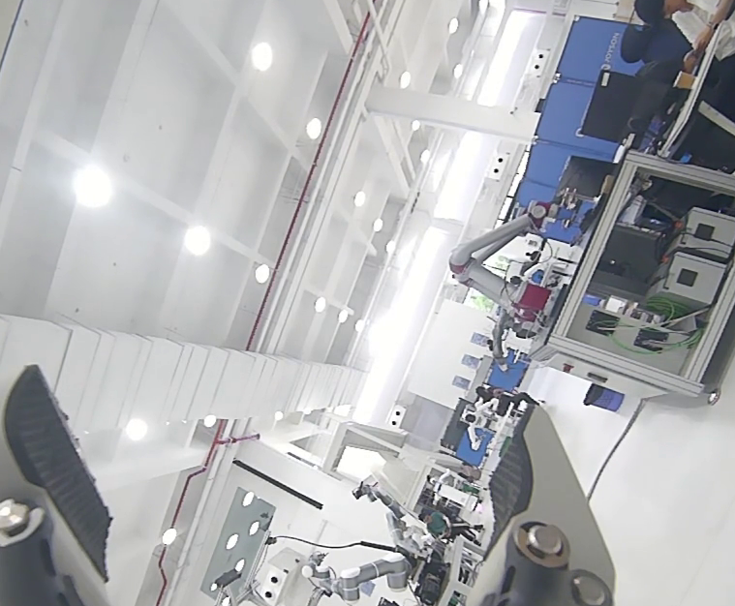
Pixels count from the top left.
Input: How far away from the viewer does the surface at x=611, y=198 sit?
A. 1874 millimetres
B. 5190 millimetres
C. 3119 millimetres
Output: C
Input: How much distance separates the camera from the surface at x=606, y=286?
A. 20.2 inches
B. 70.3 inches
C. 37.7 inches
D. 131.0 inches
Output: D
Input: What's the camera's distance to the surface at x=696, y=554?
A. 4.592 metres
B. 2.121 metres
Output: B
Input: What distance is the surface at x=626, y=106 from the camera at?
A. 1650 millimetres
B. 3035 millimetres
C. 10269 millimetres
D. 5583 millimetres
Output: B
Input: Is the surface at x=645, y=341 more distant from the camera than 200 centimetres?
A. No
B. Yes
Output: B
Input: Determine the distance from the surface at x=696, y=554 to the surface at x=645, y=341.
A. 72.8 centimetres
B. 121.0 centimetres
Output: B
